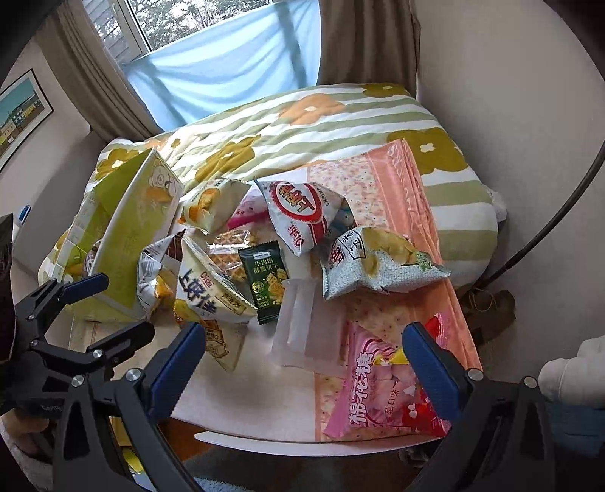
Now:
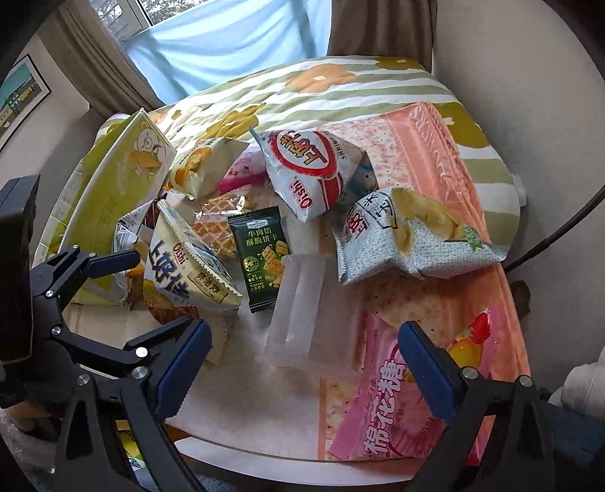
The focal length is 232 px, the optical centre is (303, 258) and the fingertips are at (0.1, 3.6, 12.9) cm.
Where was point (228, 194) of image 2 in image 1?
[235, 229]
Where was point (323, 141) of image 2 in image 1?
[312, 192]
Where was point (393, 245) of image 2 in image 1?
[360, 271]
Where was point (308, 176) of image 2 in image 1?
[300, 221]
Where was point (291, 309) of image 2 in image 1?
[290, 320]
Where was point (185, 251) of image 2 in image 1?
[211, 278]
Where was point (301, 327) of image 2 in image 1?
[298, 334]
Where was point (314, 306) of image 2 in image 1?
[308, 317]
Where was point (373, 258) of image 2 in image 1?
[346, 280]
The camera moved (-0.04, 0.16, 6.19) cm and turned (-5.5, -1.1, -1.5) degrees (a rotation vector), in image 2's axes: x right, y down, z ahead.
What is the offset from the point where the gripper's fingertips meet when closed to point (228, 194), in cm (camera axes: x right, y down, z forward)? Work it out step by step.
Same point in image 1: (235, 229)
Lens distortion: too large to triangulate
Estimated depth ≈ 25.0 cm
Right of the camera ≈ -8.6 cm
Down from the camera ≈ -7.3 cm
Offset = (right, down, depth) − fingertips = (-8.6, -7.3, 25.0) − (0.1, 3.6, 12.9) = (-8.7, -10.9, 12.1) cm
Is that point where the fingertips would close? no
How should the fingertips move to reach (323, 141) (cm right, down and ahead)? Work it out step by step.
Same point in image 1: (312, 192)
Lens distortion: too large to triangulate
Estimated depth ≈ 17.2 cm
Right of the camera ≈ 1.7 cm
Down from the camera ≈ -9.5 cm
Offset = (right, down, depth) − fingertips = (1.7, -9.5, 17.2) − (0.1, 3.6, 12.9) = (1.6, -13.1, 4.3) cm
Is that point where the fingertips would close? no
